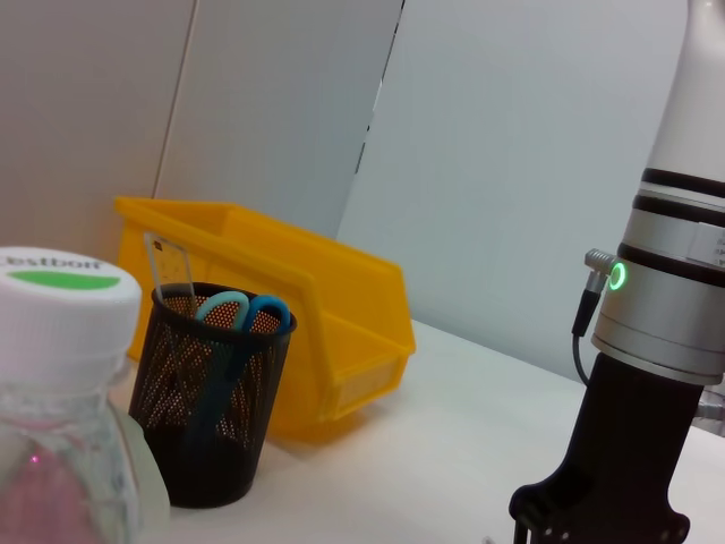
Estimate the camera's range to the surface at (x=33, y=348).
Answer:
The camera is 11.8 centimetres from the surface at (x=33, y=348).
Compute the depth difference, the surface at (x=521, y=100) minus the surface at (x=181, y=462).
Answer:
Just about 49.3 centimetres.
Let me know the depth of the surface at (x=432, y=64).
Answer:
90.5 centimetres from the camera.
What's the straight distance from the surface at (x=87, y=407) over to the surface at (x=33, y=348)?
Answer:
About 1.9 centimetres apart.
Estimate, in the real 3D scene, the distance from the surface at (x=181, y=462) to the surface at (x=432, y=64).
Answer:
The distance is about 67.9 centimetres.
